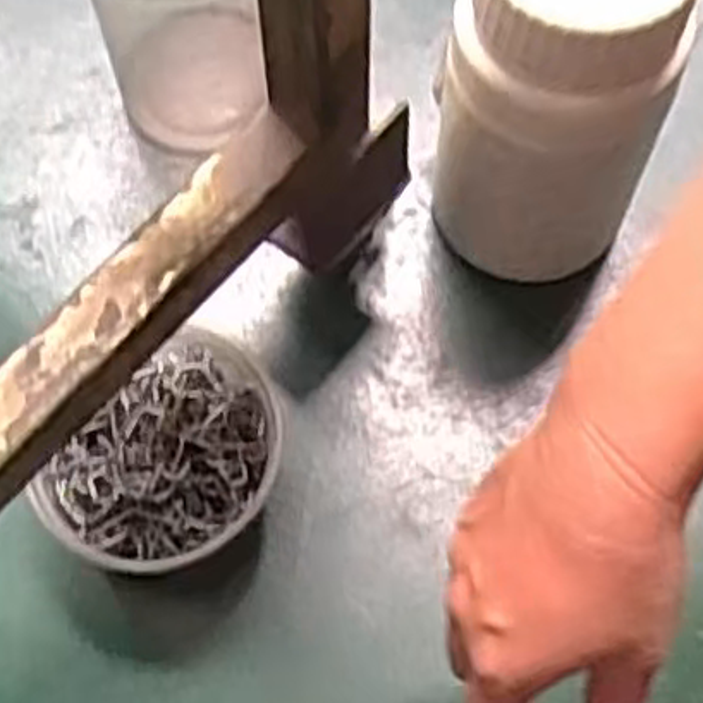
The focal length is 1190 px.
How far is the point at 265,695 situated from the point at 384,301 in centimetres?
20.7

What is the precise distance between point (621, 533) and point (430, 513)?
0.235 m

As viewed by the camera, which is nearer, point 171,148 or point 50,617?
point 50,617

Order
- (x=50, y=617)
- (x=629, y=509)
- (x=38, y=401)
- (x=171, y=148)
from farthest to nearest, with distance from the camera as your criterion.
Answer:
(x=171, y=148) → (x=50, y=617) → (x=38, y=401) → (x=629, y=509)

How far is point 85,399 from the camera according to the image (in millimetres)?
421

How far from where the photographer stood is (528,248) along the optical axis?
593 mm

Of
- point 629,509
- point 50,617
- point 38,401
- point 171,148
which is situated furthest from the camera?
point 171,148

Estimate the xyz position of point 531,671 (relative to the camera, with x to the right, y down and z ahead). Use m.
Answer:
(0.054, 0.097, 0.366)

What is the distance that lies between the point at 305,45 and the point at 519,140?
0.420 feet

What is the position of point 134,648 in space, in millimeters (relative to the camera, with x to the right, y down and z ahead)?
(-99, 136, 539)

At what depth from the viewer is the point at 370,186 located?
512 millimetres

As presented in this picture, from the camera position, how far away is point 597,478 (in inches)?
13.27

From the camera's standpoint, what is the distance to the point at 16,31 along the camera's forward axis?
2.212 feet

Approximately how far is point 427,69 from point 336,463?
0.782 ft

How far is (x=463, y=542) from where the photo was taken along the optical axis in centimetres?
39.3

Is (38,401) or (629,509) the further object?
(38,401)

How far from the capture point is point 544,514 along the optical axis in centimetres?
35.8

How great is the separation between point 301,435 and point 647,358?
27.3 centimetres

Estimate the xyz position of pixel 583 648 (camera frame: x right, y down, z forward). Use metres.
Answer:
(0.069, 0.088, 0.360)

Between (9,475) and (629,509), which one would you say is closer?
(629,509)

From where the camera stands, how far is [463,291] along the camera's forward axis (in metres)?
0.625

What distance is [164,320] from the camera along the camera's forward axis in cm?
43.5

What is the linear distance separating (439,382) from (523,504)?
0.741 feet
